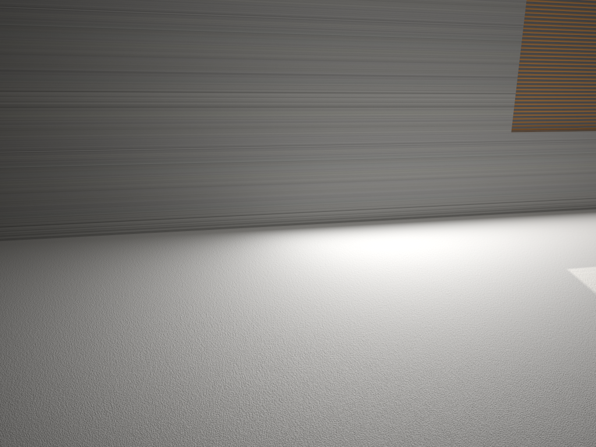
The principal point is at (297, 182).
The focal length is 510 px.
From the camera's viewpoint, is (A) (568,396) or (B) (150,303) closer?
(A) (568,396)

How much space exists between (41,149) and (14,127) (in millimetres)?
203

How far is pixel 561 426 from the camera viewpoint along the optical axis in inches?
68.4

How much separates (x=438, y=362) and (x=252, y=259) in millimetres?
1360

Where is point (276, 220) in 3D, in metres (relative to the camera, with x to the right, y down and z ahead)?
(-0.16, 0.28, 3.74)

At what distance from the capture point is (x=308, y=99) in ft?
11.8

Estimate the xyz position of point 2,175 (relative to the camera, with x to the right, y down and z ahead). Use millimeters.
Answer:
(-1873, -43, 3262)

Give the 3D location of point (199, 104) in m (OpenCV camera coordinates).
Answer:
(-0.66, -0.52, 3.43)

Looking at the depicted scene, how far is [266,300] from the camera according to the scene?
2.60m

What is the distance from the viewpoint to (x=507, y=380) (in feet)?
6.49

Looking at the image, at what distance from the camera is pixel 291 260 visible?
3122mm

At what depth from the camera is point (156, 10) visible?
324 centimetres

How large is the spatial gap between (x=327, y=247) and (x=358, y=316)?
919 millimetres

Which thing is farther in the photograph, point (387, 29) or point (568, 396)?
point (387, 29)

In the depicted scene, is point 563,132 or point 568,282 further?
point 563,132

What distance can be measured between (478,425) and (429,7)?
2813 millimetres

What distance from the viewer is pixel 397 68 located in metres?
3.68

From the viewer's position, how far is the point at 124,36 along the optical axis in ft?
10.6

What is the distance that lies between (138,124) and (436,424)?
99.6 inches

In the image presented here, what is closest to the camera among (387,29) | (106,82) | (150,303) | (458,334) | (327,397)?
(327,397)

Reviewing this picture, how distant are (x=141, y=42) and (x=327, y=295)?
1.96m

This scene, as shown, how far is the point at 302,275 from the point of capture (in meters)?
2.91

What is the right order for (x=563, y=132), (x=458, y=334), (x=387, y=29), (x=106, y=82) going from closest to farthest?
(x=458, y=334)
(x=106, y=82)
(x=387, y=29)
(x=563, y=132)
